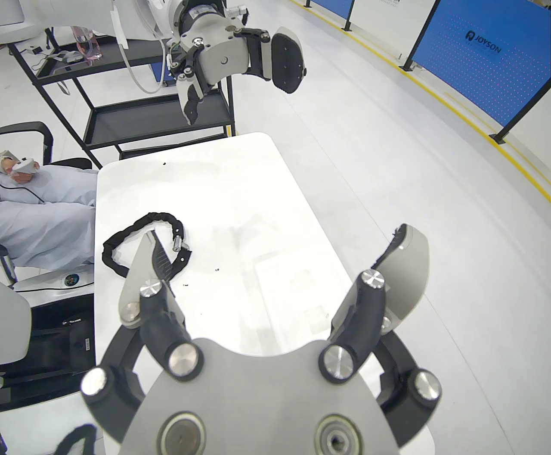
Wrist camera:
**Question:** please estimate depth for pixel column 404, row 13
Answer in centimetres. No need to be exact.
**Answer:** 208 cm.

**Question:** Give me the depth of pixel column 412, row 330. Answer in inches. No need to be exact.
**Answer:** 40 in.

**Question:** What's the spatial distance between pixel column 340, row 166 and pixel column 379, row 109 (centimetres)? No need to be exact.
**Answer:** 99 cm.

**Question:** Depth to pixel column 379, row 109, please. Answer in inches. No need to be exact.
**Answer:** 78 in.

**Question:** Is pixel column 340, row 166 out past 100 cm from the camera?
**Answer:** Yes.

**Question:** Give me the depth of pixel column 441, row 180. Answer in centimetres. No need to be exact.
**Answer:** 156 cm.

